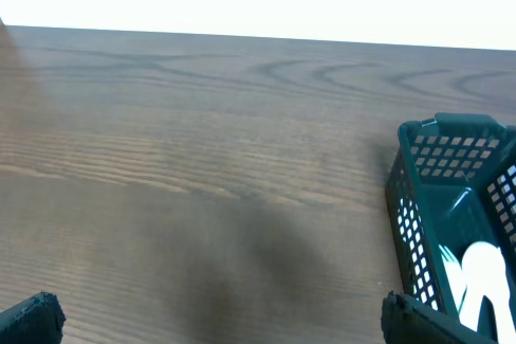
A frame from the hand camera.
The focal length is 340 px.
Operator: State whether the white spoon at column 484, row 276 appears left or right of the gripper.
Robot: right
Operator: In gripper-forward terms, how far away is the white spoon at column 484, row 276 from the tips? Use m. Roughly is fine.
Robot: 0.18 meters
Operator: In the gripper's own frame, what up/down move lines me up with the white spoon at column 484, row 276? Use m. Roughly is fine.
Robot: 0.14 meters down
